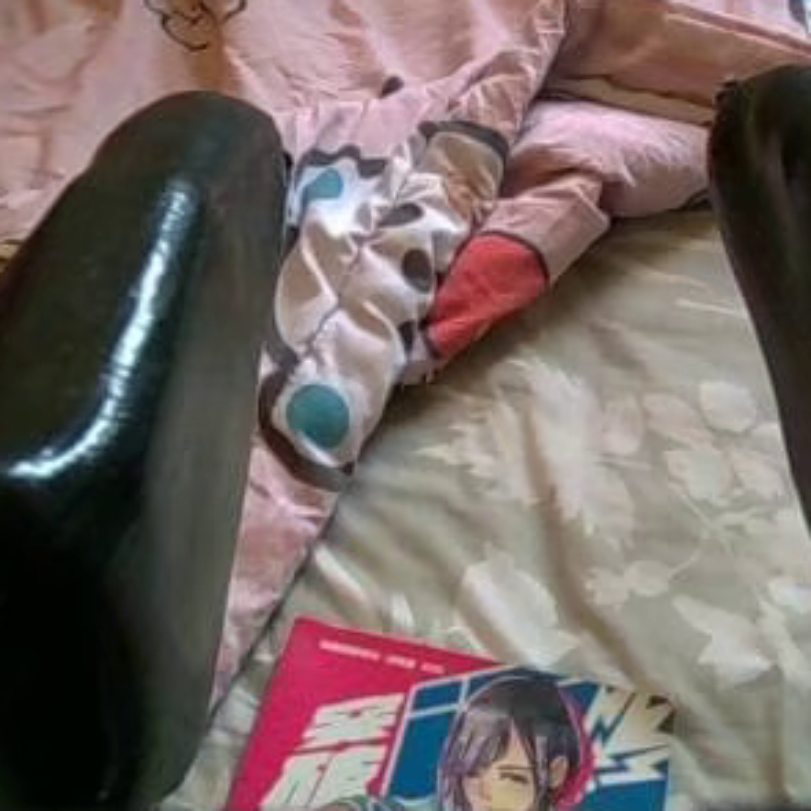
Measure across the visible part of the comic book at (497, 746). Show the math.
Actual size ≈ 15.0 cm
Endpoints: (257, 718), (669, 767)
Size in pixels = √((669 − 257)² + (767 − 718)²) = 415 px
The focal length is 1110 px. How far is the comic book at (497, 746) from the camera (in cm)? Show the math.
Depth = focal length × actual size ÷ size in pixels = 1110 × 15.0 ÷ 415 = 40.1 cm
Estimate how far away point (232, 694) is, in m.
0.41
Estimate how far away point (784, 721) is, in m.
0.41
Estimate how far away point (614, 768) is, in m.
0.39
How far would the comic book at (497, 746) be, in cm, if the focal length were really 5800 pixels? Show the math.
Depth = focal length × actual size ÷ size in pixels = 5800 × 15.0 ÷ 415 = 209.6 cm
